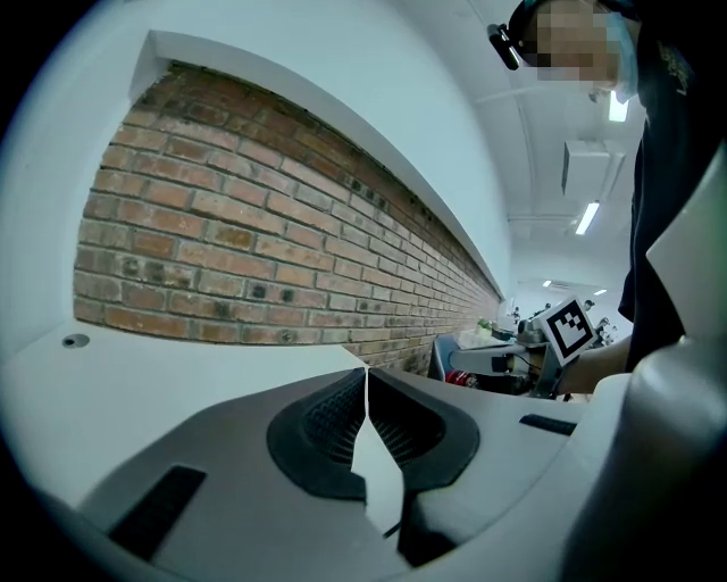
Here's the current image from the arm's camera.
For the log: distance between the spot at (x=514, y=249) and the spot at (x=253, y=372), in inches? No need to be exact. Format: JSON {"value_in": 211}
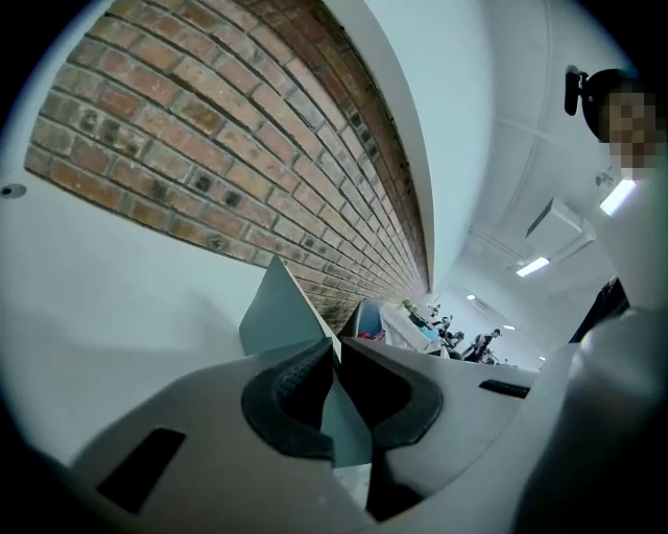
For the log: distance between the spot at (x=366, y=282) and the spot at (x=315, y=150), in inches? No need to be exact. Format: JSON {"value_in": 34}
